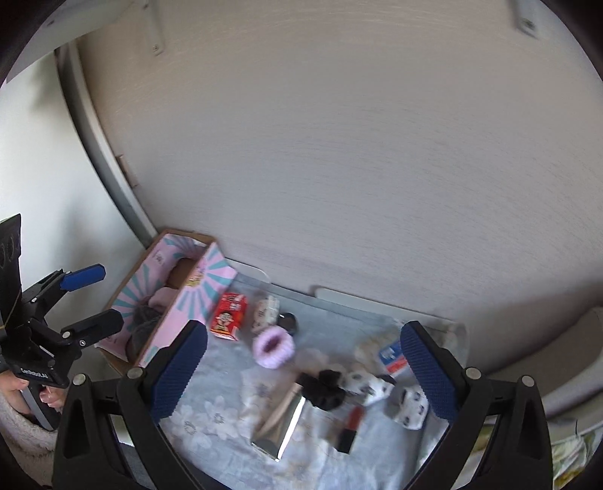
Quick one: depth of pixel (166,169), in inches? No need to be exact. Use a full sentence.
From the viewpoint of this photo, pixel (166,169) is 13 inches away.
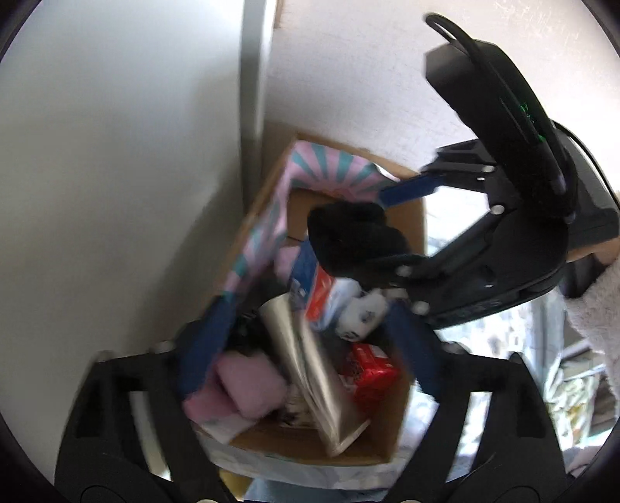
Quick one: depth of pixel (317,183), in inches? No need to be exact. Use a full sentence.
From the viewpoint of this photo, pixel (317,183) is 13 inches away.
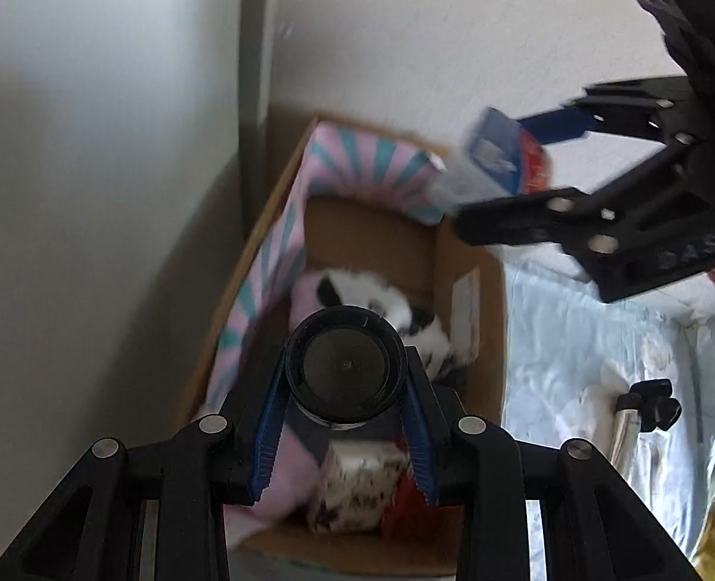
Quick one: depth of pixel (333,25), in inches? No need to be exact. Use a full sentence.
From the viewpoint of this photo, pixel (333,25) is 10 inches away.
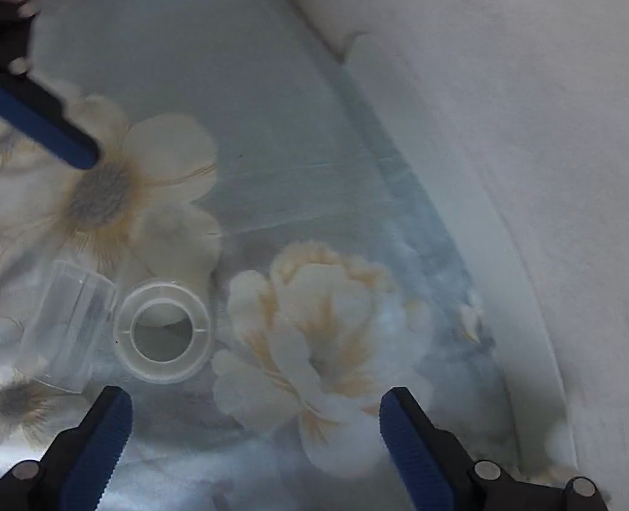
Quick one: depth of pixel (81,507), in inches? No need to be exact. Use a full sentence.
From the viewpoint of this photo, pixel (81,507) is 2 inches away.
